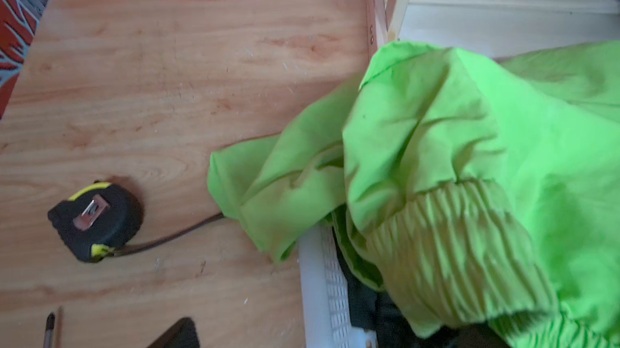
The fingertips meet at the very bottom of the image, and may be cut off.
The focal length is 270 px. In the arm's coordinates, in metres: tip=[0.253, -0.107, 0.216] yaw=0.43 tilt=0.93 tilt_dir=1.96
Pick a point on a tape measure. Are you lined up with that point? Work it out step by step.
Tape measure: at (96, 219)
Where the gripper would land if lowered straight down: (318, 326)
Error right in the image ~ -0.225 m
Error up in the image ~ 0.091 m
Image right, in the arm's axes = (cos(yaw), sin(yaw)) = (cos(0.43), sin(0.43)) = (0.909, 0.417)
Image up, in the arm's axes = (-sin(yaw), cos(yaw)) = (-0.417, 0.909)
Move = error right * image right + error up * image up = -0.225 * (0.909, 0.417) + 0.091 * (-0.417, 0.909) = (-0.242, -0.011) m
New position = tip + move = (0.253, -0.107) + (-0.242, -0.011) = (0.011, -0.118) m
Distance to move = sqrt((-0.242)**2 + (-0.011)**2) = 0.242 m
Lined up (within 0.02 m)? 0.242 >= 0.02, so no
